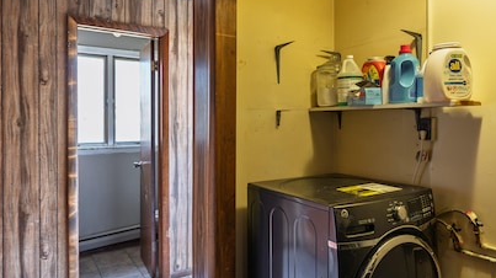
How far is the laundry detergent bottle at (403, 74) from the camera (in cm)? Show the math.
Endpoints: (405, 44), (402, 103)
True size: about 29.4 cm
Size in pixels = sqrt((405 - 402)^2 + (103 - 44)^2) = 59 px
Focal length: about 340 px
Depth = focal length * true size / size in pixels = 340 * 29.4 / 59 = 169.4 cm
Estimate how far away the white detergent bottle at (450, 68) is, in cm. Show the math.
Endpoints: (447, 42), (447, 102)
True size: about 26.1 cm
Size in pixels = 102 - 42 = 60 px
Depth = focal length * true size / size in pixels = 340 * 26.1 / 60 = 147.9 cm
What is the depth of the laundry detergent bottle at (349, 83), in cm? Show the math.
Endpoints: (354, 59), (337, 104)
True size: about 27.0 cm
Size in pixels = sqrt((354 - 337)^2 + (104 - 59)^2) = 48 px
Depth = focal length * true size / size in pixels = 340 * 27.0 / 48 = 191.2 cm
